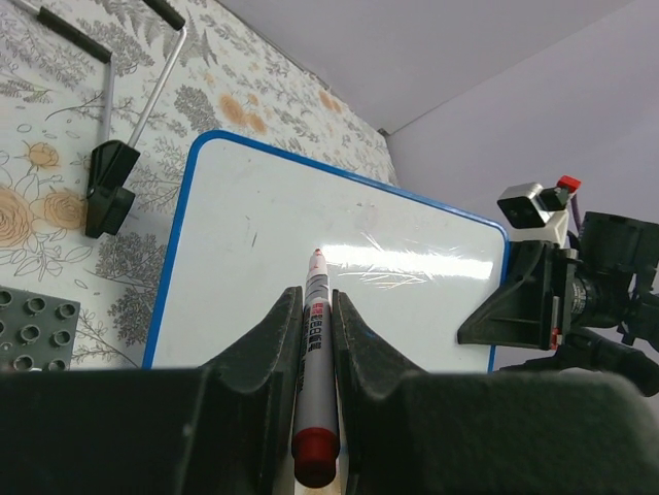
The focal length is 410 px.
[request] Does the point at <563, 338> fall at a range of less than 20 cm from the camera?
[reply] no
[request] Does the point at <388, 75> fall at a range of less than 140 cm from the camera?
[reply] yes
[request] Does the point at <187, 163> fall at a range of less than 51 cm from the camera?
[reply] yes
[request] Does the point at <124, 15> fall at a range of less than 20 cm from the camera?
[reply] no
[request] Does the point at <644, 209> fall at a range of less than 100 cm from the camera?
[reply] yes
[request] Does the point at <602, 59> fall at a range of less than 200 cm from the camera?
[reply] yes
